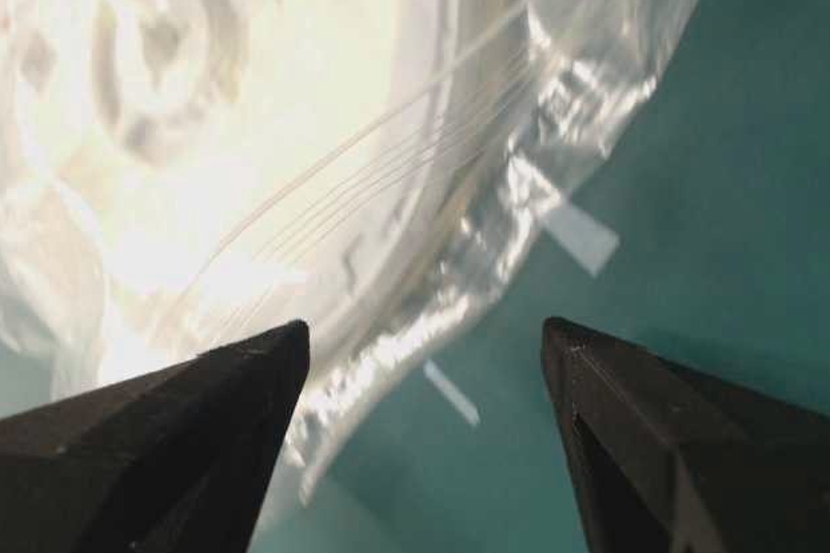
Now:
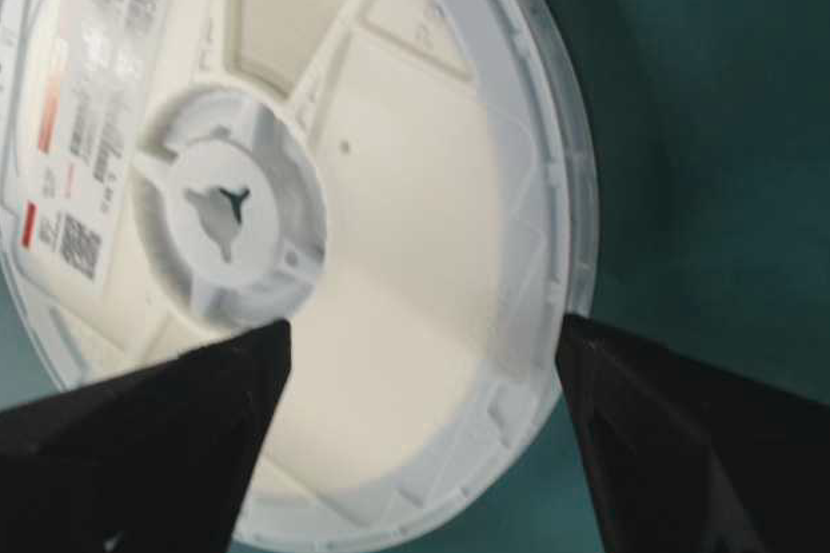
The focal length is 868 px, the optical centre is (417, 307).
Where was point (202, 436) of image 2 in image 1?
on the gripper
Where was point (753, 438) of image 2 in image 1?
on the gripper
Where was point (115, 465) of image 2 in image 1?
on the gripper
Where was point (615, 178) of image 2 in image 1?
out of view
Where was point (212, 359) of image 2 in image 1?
on the gripper
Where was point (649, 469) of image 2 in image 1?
on the gripper
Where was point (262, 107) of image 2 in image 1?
out of view
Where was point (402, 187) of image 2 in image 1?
out of view
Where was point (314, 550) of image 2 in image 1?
out of view
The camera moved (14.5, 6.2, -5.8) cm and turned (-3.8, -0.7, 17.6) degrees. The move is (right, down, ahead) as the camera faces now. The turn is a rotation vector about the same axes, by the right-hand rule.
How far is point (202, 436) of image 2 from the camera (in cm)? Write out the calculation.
Same point in image 1: it moves with the camera, so can't triangulate
Depth ≈ 12.3 cm
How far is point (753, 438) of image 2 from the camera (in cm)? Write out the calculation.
Same point in image 1: it moves with the camera, so can't triangulate
Depth ≈ 8.8 cm
